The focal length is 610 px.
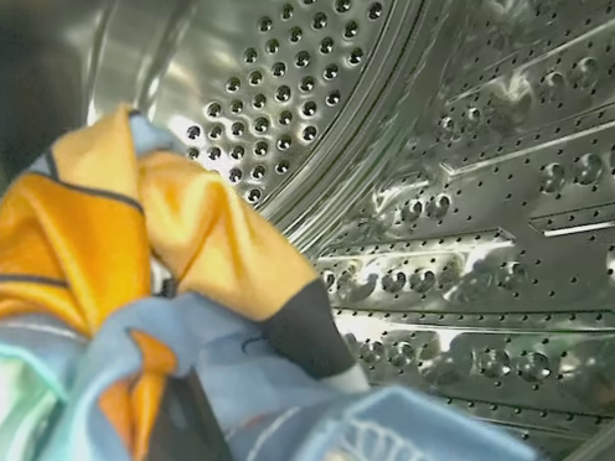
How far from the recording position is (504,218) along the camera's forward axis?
345 mm

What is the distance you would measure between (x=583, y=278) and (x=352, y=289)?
0.124 m

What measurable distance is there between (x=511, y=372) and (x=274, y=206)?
178mm

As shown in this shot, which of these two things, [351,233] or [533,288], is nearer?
[533,288]

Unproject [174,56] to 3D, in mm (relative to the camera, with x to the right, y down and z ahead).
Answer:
(-78, -104, 358)

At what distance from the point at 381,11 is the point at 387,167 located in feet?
0.306

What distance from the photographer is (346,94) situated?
0.406m

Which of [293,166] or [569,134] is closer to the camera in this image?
[569,134]

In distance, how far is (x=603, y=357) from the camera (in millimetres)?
291

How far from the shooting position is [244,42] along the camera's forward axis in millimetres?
366

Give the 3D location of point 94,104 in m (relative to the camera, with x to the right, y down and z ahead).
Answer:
(-0.123, -0.075, 0.346)

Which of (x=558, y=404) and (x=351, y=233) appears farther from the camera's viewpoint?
(x=351, y=233)

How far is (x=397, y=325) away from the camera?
14.25 inches

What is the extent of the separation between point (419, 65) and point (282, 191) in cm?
11.4

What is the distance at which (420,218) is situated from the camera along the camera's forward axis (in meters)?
0.381

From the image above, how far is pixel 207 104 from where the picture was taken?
0.381 metres

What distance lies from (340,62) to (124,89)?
0.132m

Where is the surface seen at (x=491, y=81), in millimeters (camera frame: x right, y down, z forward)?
(95, -80, 363)

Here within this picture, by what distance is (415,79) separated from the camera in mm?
403

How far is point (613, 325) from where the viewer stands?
293 millimetres

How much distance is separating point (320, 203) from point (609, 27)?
0.183 metres
